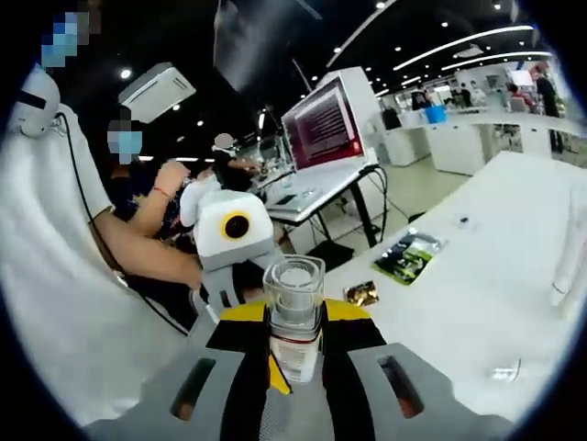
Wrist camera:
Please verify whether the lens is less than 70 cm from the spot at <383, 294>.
yes
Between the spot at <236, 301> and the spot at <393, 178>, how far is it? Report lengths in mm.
about 3278 mm
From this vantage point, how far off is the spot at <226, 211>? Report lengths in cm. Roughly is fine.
about 16 cm
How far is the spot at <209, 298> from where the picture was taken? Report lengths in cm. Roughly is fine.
about 16 cm
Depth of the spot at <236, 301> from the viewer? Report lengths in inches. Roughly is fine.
about 6 in
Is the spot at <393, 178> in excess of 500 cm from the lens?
no
